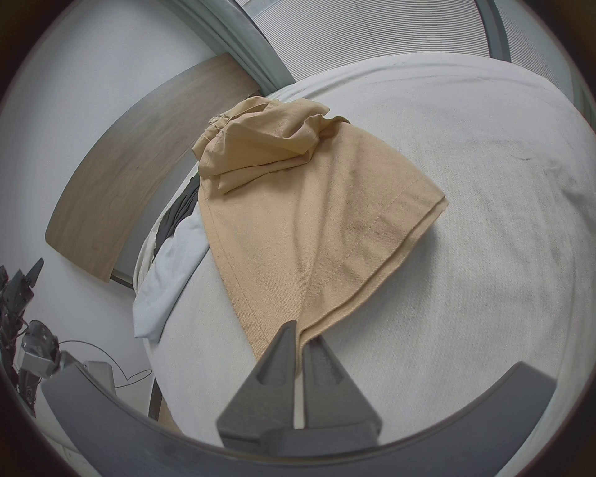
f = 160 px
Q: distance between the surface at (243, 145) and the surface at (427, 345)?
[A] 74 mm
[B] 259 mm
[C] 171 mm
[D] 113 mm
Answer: B
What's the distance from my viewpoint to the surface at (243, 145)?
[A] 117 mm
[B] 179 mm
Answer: B
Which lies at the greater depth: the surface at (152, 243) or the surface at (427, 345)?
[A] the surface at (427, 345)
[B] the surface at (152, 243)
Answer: B
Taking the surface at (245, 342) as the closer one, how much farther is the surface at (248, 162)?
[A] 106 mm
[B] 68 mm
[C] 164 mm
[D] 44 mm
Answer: B
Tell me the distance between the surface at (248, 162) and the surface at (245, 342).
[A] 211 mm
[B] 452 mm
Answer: A
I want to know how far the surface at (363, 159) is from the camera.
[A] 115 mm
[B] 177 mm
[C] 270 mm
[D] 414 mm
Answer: A
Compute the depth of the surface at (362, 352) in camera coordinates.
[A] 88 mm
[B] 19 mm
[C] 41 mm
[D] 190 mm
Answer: A
